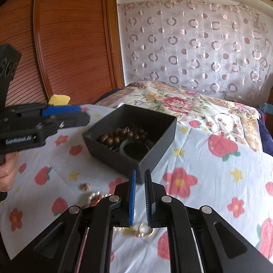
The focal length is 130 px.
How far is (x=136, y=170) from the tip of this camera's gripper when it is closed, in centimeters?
4.1

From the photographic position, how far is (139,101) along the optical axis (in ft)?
3.372

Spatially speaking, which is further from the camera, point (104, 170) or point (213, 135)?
point (213, 135)

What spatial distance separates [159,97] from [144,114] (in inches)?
34.81

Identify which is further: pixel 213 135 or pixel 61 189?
pixel 213 135

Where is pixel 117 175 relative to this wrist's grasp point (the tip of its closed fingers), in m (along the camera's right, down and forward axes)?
(-0.036, 0.024, 0.084)

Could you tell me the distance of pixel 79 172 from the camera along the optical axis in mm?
221

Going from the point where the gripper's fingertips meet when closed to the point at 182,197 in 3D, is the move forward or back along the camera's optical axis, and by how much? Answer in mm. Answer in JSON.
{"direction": "forward", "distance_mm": 40}

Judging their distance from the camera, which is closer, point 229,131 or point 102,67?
point 229,131

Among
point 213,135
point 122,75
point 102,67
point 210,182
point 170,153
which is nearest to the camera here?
point 210,182

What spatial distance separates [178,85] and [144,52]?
2.508ft

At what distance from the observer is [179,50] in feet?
4.915

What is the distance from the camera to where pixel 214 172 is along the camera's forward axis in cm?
19.1

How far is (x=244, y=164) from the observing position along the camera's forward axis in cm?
18.9

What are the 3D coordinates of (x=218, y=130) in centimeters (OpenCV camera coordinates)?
(50.1, -4.3, 68.2)

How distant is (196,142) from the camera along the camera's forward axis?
253mm

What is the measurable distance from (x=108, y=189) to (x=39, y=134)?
14.1 cm

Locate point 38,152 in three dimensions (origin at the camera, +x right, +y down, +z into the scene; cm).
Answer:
(-26.8, 4.2, 27.7)

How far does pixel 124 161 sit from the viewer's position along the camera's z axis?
17.3 centimetres

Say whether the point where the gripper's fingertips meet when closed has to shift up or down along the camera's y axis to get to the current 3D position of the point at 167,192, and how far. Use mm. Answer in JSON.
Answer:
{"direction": "down", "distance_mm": 42}

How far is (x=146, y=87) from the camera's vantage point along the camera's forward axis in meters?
1.206

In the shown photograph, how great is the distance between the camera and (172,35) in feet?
4.568

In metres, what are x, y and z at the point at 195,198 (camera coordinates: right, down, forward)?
(0.088, 0.092, 0.162)

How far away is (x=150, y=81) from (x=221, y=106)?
784mm

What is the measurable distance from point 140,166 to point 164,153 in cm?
8.6

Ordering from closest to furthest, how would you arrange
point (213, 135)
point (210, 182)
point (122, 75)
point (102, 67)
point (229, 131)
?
1. point (210, 182)
2. point (213, 135)
3. point (229, 131)
4. point (102, 67)
5. point (122, 75)

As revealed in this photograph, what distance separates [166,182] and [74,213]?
15.9cm
